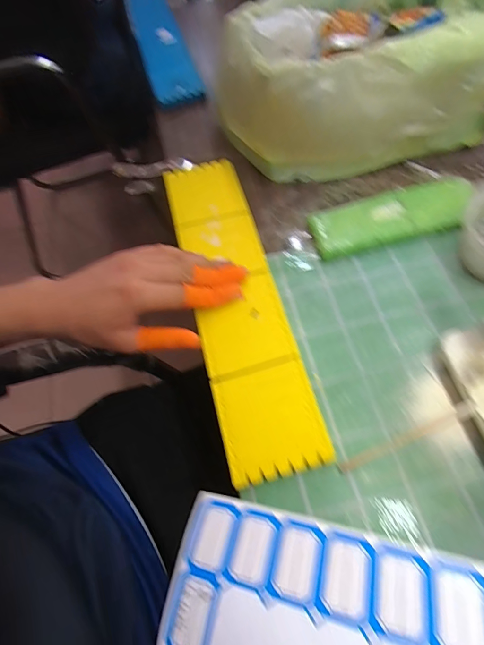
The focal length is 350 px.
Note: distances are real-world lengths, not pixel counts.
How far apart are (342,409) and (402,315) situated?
110mm

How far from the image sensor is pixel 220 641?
13.5 centimetres

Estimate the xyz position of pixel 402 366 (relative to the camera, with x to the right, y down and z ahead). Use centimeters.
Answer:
(14.0, 3.8, 30.1)

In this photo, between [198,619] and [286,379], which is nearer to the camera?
[198,619]

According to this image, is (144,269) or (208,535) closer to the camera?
(208,535)

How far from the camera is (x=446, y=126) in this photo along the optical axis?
15.14 inches

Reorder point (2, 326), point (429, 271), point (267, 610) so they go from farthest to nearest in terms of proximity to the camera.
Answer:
point (429, 271)
point (2, 326)
point (267, 610)

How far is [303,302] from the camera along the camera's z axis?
0.341 meters

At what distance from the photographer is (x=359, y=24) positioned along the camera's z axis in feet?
1.187

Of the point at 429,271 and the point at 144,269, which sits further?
the point at 429,271

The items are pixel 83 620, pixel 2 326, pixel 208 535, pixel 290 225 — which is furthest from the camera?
pixel 290 225

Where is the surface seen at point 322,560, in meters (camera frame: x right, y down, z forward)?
(0.033, 0.097, 0.141)

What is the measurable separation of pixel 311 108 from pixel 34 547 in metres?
0.455

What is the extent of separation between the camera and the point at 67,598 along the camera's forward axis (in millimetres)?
251

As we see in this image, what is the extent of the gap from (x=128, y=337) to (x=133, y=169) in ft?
0.845

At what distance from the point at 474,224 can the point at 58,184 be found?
1442mm

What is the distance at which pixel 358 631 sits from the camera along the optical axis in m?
0.124

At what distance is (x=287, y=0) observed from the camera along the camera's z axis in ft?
1.247

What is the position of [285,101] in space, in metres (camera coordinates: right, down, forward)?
(0.044, -0.220, 0.346)

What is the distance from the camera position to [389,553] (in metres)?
0.138

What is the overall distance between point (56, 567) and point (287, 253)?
1.088 feet

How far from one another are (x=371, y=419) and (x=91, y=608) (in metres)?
0.254

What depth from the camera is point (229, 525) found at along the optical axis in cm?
15.9
